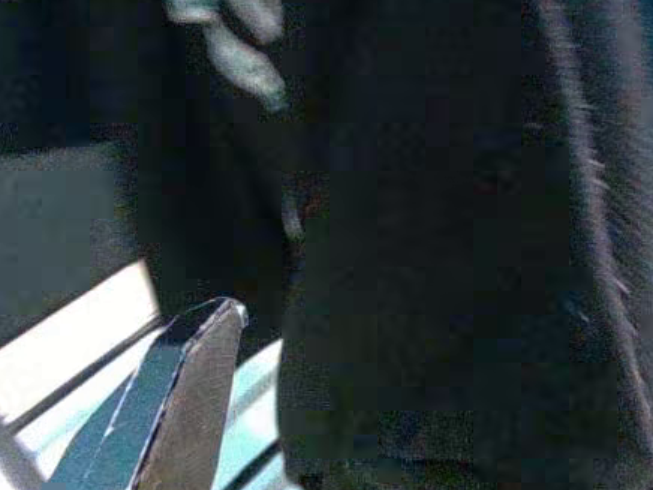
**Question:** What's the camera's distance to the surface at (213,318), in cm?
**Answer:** 9.6cm

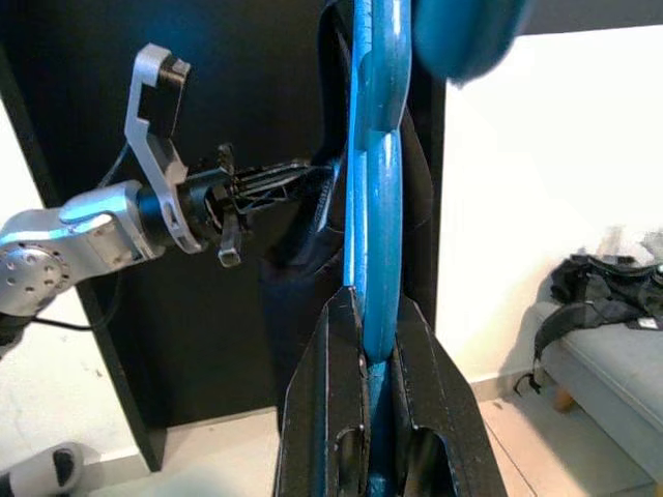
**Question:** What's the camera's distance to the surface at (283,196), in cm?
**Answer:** 30.7cm

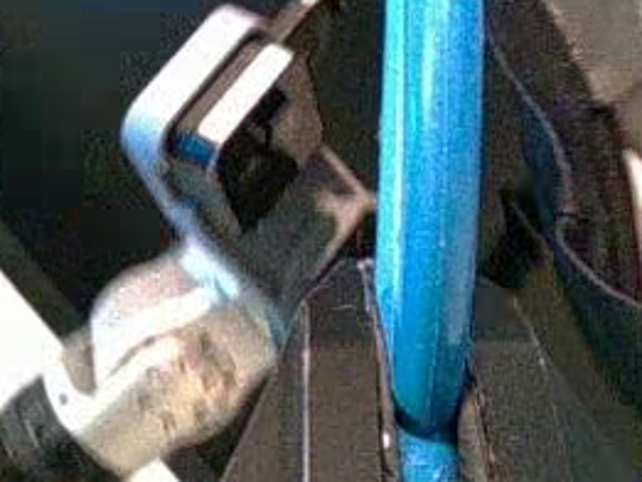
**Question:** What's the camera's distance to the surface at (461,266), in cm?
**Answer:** 8.0cm

